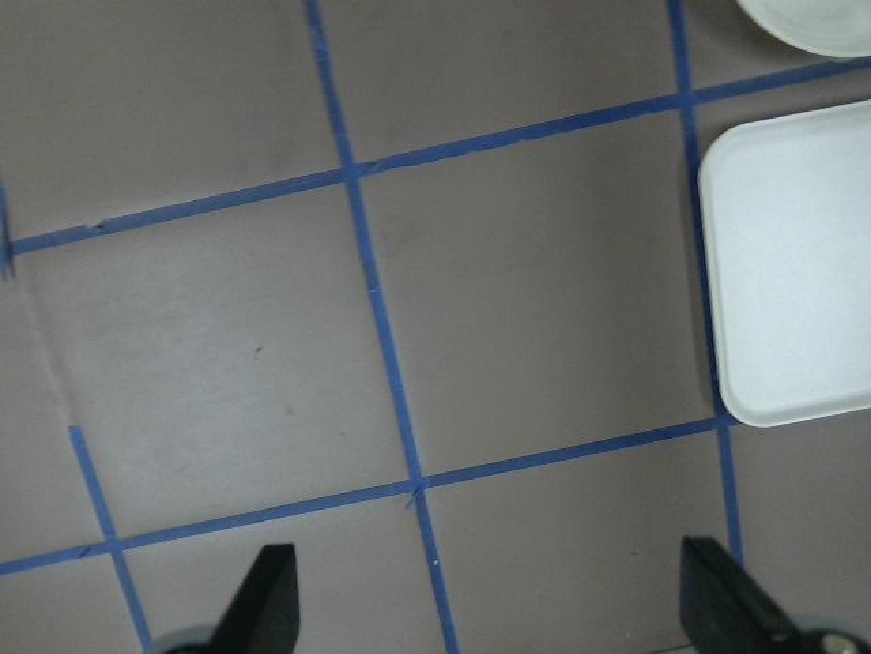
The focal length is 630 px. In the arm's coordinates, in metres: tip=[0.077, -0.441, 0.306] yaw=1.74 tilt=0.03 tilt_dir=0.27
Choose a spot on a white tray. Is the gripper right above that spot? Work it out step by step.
White tray: at (784, 183)
Going straight down, the gripper lands at: (454, 345)
Error right in the picture ≈ 0.238 m
Error up in the picture ≈ 0.112 m
Picture right, in the arm's axes = (cos(yaw), sin(yaw)) = (cos(1.74), sin(1.74)) = (-0.168, 0.986)
Picture up, in the arm's axes = (-sin(yaw), cos(yaw)) = (-0.986, -0.168)
Move = error right × picture right + error up × picture up = 0.238 × (-0.168, 0.986) + 0.112 × (-0.986, -0.168) = (-0.150, 0.216) m
Goal = tip + move = (0.077, -0.441) + (-0.150, 0.216) = (-0.073, -0.225) m
Length of the move = √((-0.150)² + 0.216²) = 0.263 m
Lined up (within 0.02 m)? 0.263 ≥ 0.02, so no
